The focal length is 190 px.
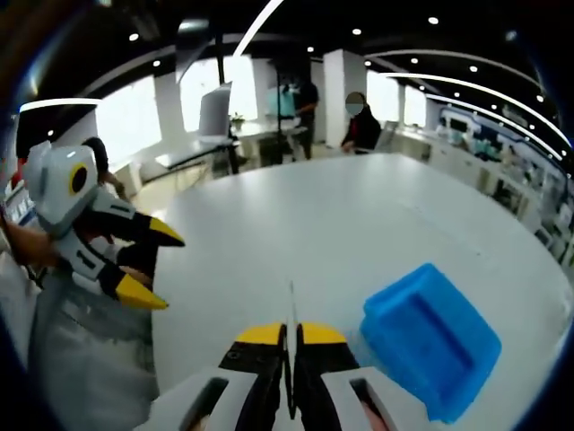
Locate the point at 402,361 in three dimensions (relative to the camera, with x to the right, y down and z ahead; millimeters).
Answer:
(106, 125, 123)

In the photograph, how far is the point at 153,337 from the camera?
181 mm

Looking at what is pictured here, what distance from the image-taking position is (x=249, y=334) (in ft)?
0.282

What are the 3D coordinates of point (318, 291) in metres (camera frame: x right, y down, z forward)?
(0.041, 0.086, 0.250)

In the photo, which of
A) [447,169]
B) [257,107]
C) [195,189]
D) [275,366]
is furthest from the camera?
[257,107]

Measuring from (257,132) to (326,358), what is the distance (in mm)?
2159

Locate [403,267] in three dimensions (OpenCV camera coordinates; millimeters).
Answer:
(187, 63, 268)

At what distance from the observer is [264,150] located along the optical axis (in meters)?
2.468

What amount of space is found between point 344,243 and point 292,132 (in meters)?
1.909

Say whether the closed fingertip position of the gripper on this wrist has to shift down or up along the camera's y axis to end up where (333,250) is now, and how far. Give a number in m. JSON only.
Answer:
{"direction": "up", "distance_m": 0.024}

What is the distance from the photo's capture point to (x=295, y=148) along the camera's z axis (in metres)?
2.166

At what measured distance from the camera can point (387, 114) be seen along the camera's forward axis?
12.762 ft

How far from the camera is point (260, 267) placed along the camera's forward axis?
0.961ft

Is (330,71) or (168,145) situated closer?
(330,71)

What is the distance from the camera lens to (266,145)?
7.820 ft

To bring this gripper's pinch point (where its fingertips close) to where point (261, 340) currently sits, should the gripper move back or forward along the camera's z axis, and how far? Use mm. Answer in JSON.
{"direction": "back", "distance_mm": 46}

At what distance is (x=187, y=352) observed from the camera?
17.4 cm

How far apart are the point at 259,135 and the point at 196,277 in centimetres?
185.8

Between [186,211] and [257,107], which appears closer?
[186,211]

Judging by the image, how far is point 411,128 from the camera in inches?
139.54

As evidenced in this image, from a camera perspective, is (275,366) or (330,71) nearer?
(275,366)

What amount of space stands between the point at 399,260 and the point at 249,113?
424.1 cm

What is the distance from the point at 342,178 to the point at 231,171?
0.510 meters

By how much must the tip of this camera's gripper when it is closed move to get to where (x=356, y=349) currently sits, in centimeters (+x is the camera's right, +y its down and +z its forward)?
(7.2, 7.6, 5.0)

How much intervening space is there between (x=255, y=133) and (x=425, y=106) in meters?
5.821

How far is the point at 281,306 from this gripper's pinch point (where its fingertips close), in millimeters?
116

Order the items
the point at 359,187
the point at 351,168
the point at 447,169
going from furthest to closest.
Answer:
1. the point at 447,169
2. the point at 351,168
3. the point at 359,187
